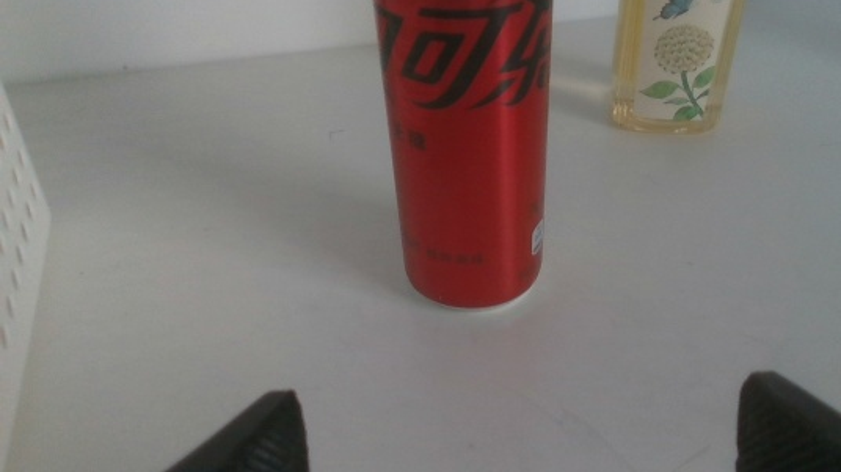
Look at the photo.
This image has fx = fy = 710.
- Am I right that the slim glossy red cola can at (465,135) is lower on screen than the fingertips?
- No.
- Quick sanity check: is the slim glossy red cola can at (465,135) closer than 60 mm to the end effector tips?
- No.
